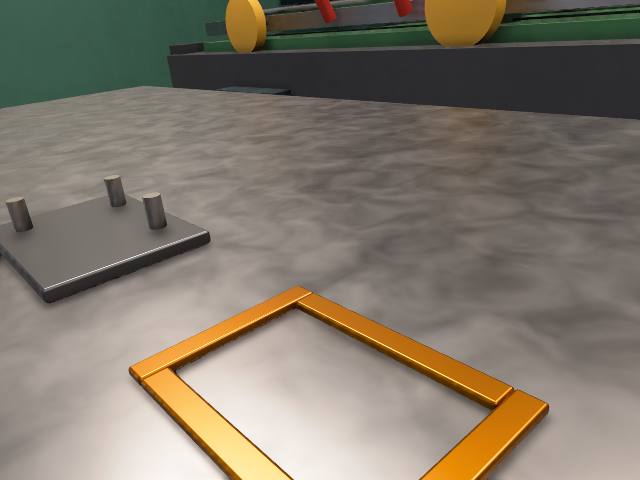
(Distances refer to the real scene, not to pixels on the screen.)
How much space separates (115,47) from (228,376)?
4.584m

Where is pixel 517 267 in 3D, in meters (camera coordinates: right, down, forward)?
(0.139, 0.019, 0.370)

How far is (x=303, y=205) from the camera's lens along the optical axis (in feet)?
1.750

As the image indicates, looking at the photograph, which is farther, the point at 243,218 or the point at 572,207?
the point at 243,218

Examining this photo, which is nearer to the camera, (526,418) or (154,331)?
(526,418)

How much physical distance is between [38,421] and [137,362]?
0.057 meters

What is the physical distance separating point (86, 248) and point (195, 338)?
189mm

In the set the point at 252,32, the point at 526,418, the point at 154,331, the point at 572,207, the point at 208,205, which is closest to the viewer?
the point at 526,418

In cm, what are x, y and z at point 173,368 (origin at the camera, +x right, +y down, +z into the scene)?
(-8.1, 7.1, 29.2)

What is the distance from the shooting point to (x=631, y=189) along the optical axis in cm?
49.1

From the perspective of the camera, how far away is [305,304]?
33.7cm

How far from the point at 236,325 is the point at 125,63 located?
4.564 m

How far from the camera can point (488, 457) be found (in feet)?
0.692

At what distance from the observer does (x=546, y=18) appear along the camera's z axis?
5.412 feet

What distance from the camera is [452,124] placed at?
827mm

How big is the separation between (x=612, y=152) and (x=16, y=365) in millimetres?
623

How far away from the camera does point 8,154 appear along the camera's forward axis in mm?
929

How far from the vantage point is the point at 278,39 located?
239.9cm

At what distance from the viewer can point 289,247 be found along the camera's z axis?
43.8 centimetres

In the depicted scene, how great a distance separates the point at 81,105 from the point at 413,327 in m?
1.490

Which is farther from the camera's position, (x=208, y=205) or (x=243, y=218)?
(x=208, y=205)

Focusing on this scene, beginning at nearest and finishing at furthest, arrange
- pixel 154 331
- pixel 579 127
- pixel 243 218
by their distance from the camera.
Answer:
1. pixel 154 331
2. pixel 243 218
3. pixel 579 127

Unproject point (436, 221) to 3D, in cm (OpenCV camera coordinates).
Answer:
(10.3, -1.6, 46.2)
